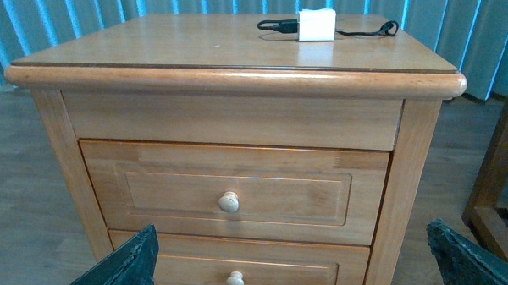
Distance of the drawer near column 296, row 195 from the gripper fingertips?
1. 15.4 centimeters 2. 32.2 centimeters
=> 2
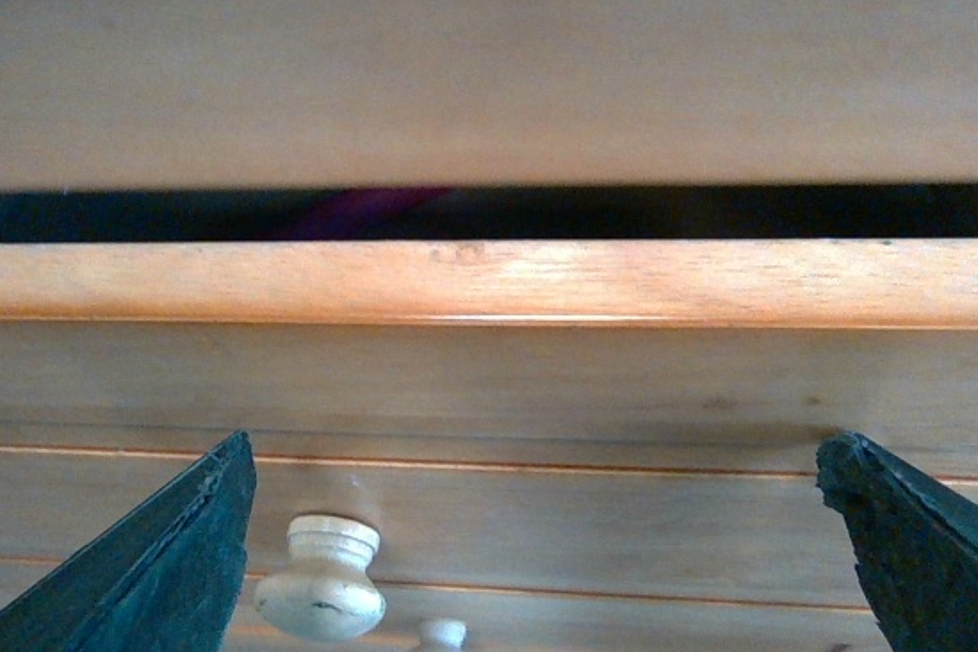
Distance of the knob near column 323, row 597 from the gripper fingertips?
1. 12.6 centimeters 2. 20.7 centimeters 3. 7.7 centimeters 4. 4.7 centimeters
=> 4
